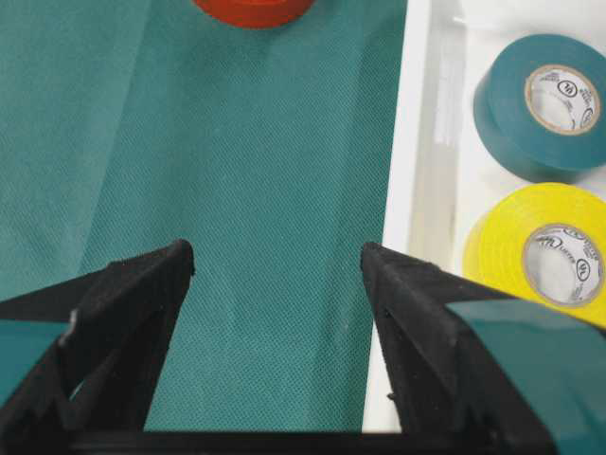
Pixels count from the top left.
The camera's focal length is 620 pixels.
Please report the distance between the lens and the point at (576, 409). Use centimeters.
The depth is 7.8 cm.
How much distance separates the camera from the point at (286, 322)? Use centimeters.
The depth is 26.1 cm.
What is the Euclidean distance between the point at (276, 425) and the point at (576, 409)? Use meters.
It comes to 0.184 m.
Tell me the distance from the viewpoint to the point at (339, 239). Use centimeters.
Maybe 27.4 cm.
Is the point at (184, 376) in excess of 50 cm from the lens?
no
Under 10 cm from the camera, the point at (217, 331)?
no
